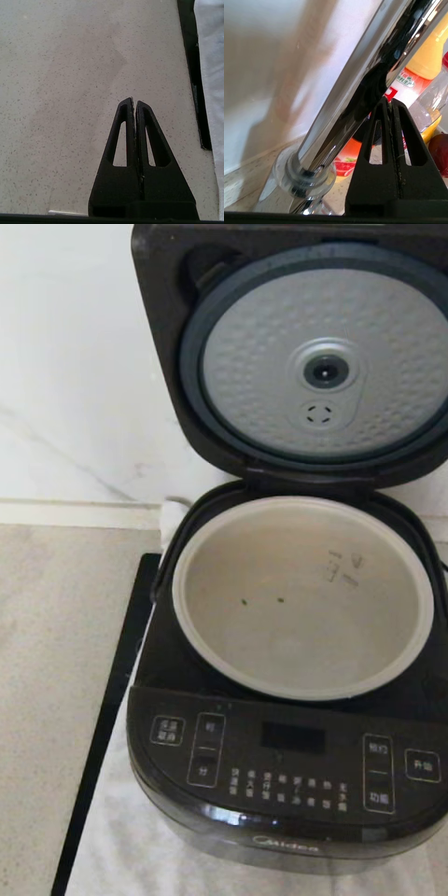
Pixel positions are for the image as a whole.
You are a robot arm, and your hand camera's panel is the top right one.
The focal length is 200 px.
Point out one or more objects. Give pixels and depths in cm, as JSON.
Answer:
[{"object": "chrome tap", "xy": [369, 77], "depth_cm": 9.7}]

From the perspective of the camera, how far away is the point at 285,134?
0.22 meters

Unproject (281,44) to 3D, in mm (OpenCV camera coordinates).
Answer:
(-34, -44, 138)

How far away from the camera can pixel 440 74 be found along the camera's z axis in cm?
21.7

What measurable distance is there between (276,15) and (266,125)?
0.09 metres

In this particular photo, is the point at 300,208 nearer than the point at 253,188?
Yes

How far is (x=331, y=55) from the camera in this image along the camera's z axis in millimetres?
187

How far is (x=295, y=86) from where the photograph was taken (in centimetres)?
17.5

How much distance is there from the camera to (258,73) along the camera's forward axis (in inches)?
5.50

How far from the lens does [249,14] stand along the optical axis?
11.2 cm

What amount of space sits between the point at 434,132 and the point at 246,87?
14.46 inches

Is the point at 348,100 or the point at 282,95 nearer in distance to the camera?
the point at 348,100

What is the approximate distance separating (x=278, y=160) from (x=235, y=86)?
55mm

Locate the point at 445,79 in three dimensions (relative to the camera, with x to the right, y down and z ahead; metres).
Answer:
(0.126, -0.039, 0.215)

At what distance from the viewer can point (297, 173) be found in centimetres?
13.8

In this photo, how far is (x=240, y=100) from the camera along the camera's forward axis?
14.4cm

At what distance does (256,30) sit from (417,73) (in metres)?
0.12
